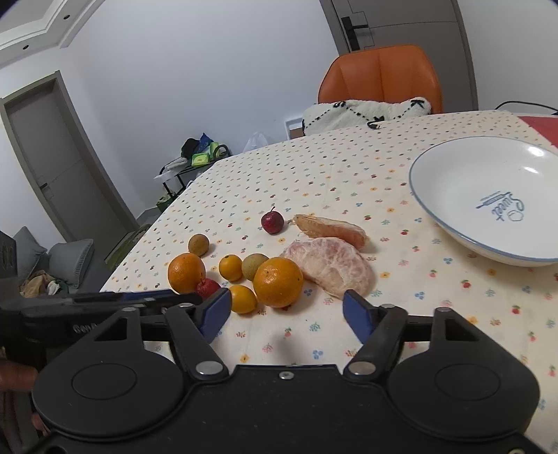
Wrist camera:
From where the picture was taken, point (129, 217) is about 244.8 centimetres away.
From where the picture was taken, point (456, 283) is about 16.1 centimetres away.
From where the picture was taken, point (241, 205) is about 38.2 centimetres away.
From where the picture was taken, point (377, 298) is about 18.0 centimetres away.
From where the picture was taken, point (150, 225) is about 247.0 centimetres away.
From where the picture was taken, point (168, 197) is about 220.1 centimetres away.
